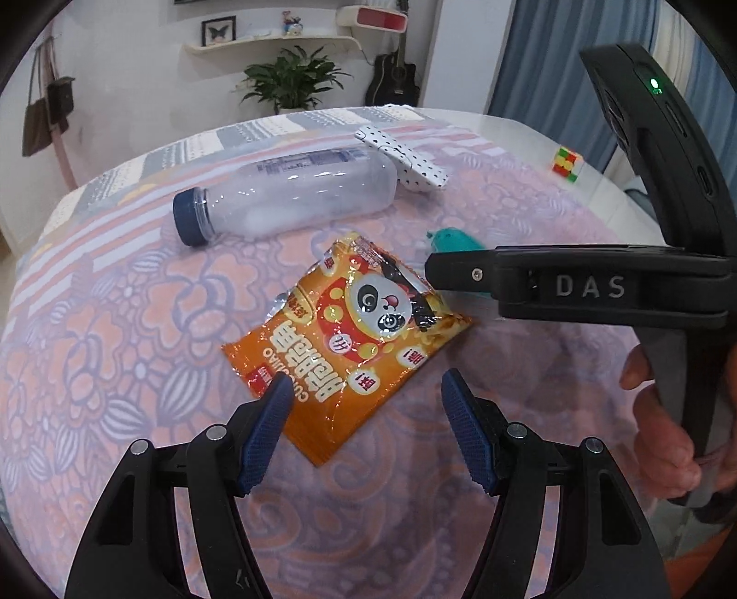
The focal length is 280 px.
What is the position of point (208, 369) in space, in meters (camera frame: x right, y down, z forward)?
(-0.079, 0.032, 0.123)

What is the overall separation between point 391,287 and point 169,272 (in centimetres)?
14.6

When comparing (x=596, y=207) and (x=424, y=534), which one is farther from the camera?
(x=596, y=207)

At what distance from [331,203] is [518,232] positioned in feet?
0.562

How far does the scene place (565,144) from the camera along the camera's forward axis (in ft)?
4.507

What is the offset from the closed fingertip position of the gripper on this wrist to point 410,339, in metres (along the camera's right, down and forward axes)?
(0.021, -0.017, 0.010)

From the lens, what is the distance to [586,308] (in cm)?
6.3

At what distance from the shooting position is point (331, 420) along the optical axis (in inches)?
4.55

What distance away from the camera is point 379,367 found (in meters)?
0.132

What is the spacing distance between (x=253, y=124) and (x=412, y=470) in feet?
1.605

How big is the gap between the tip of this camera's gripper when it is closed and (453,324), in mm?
54

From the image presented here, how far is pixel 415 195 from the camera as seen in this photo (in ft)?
0.799

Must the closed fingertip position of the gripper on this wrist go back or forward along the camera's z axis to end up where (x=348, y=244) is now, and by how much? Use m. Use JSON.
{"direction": "forward", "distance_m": 0.035}

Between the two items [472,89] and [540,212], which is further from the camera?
[472,89]

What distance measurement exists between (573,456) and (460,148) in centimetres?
39.4

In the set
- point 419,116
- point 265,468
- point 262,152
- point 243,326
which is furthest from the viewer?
point 419,116

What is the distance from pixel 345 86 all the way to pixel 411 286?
1907 mm

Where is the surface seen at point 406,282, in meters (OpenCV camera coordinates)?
(0.021, -0.012, 0.157)

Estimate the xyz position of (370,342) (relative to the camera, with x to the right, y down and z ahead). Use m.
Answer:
(0.001, 0.019, 0.140)

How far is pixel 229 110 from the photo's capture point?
3.755 feet

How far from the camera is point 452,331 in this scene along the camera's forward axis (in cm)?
14.4

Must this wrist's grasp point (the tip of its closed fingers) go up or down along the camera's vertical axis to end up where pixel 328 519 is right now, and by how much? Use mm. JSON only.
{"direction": "down", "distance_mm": 51}

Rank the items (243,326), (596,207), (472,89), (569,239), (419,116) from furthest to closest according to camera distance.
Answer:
1. (472,89)
2. (419,116)
3. (596,207)
4. (569,239)
5. (243,326)

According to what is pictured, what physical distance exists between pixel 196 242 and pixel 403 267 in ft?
0.456

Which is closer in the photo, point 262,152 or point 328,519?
point 328,519

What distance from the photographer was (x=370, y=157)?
0.187 metres

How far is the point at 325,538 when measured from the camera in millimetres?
84
